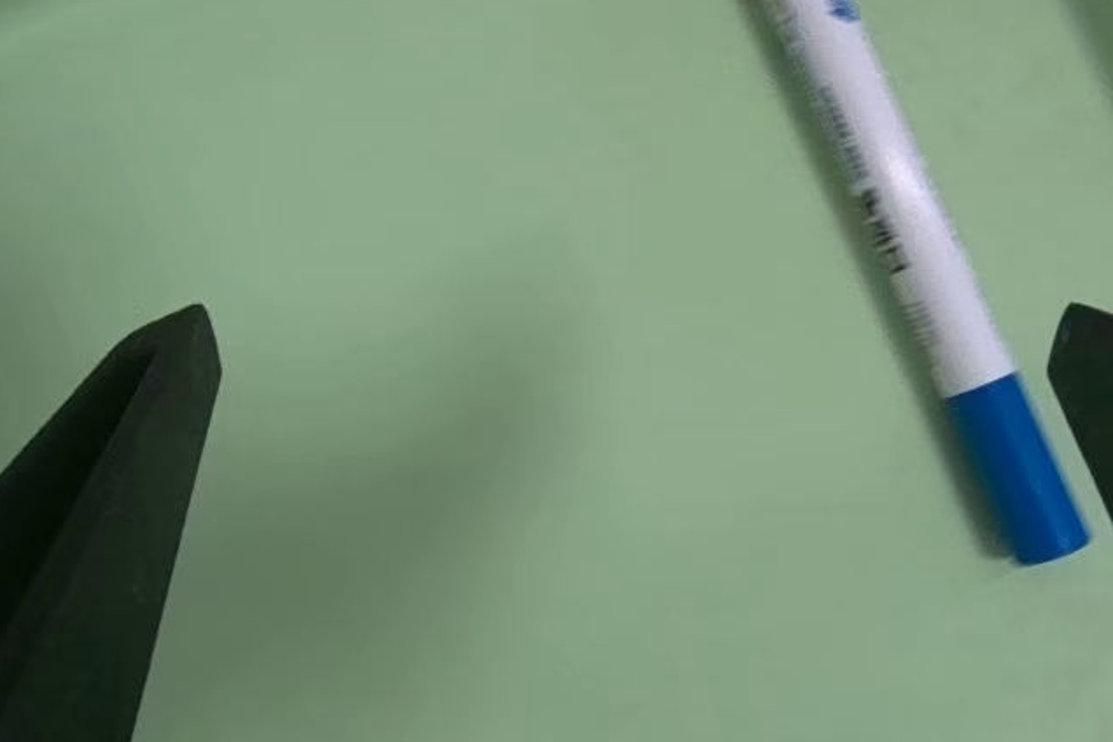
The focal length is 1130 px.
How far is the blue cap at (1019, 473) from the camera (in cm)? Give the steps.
Actual size ≈ 3.7 cm
Endpoints: (982, 388), (1057, 559)
Apparent size = sqrt((1057 - 982)^2 + (559 - 388)^2) = 187 px
Distance = focal length * actual size / apparent size = 1130 * 3.7 / 187 = 22.4 cm
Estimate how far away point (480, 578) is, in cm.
23.6
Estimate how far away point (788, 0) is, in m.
0.241
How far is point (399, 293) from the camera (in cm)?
24.4
